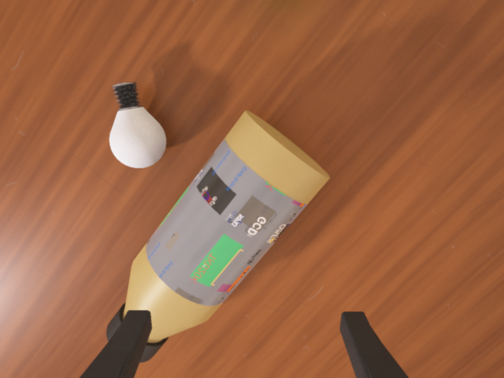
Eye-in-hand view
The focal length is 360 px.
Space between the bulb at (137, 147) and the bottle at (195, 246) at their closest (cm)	2.1 centimeters
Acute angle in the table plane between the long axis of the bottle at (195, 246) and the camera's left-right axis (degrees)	53 deg
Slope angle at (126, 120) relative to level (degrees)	32 deg
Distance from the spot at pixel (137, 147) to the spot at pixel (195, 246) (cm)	5.4 centimeters
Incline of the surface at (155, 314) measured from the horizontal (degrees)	22 deg
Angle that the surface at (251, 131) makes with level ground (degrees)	44 deg
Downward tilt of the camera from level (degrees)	75 deg
